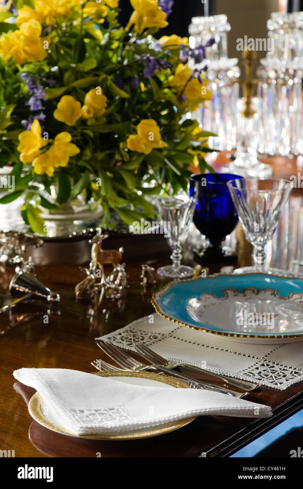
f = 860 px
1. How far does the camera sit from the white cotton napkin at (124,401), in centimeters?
About 82.6cm.
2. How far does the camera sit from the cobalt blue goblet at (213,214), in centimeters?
About 125.8cm.
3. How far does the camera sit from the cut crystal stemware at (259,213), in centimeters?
About 116.0cm.
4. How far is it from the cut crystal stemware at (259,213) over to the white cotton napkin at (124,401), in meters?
About 0.422m.
